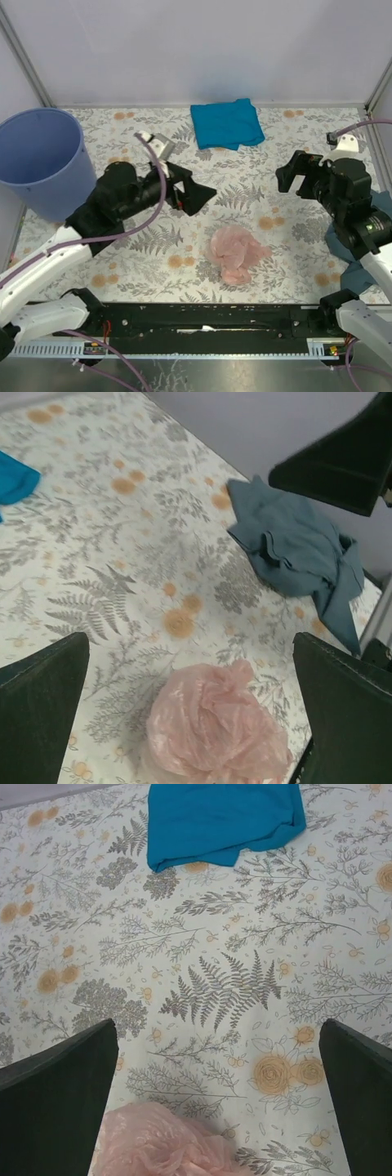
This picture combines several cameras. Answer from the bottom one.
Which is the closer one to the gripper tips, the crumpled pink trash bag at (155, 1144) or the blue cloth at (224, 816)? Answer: The crumpled pink trash bag
